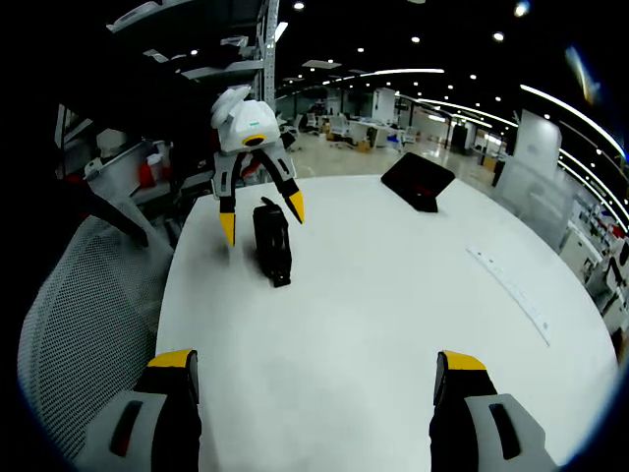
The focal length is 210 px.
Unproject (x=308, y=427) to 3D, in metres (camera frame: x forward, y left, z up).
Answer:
(0.140, 0.007, -0.161)

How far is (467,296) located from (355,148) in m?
4.445

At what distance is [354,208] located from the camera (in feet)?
1.499

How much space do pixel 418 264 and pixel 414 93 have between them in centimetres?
657.4

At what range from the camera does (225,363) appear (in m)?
0.187

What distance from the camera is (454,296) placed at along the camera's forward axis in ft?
0.862

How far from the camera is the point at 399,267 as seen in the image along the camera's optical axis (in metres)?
0.311

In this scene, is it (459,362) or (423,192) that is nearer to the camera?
(459,362)

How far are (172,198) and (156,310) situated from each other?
990mm

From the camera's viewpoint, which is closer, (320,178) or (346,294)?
(346,294)

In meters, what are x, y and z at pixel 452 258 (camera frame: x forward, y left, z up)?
(0.334, -0.258, -0.013)

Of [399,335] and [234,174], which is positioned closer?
[399,335]

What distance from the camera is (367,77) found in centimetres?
435.5

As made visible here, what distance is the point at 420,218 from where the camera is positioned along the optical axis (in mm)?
442

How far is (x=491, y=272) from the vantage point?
0.993 feet

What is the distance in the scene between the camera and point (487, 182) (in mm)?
3304

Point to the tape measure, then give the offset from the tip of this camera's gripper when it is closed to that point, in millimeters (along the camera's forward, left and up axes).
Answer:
(272, 241), offset (148, 62, 74)

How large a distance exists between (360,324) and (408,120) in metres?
6.279
